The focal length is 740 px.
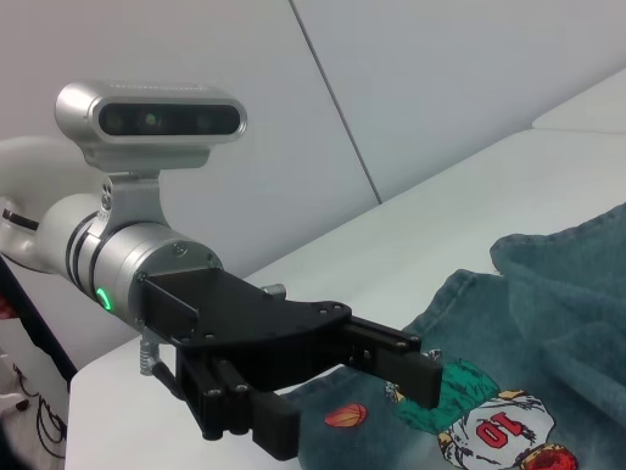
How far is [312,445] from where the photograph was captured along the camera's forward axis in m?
0.446

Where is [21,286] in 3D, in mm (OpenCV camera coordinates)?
(-313, 56, 809)

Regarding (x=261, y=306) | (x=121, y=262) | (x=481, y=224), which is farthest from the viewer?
(x=481, y=224)

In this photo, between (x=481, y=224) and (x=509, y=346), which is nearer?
(x=509, y=346)

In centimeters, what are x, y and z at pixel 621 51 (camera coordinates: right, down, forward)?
(38.1, -22.6, 91.1)

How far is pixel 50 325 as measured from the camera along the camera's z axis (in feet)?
2.695

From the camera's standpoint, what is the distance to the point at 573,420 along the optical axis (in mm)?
359

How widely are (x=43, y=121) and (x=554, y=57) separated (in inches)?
23.09

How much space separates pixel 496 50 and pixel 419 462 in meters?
0.613

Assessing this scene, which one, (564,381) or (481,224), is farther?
(481,224)

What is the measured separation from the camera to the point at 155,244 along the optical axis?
37.9 cm

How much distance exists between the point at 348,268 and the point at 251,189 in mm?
182

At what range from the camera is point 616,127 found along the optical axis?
0.738 meters

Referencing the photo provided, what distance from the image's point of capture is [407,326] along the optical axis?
52.8cm

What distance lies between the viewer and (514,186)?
71.8 centimetres

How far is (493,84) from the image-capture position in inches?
34.71

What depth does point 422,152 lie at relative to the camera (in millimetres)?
881

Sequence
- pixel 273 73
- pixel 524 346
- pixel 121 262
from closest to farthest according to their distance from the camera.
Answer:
pixel 121 262, pixel 524 346, pixel 273 73

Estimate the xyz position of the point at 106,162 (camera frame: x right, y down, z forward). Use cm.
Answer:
(-10.3, -3.6, 37.7)

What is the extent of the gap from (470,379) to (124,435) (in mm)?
302

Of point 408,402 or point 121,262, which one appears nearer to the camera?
point 121,262

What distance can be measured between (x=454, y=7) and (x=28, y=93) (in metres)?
0.469

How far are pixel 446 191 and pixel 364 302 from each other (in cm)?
22.7
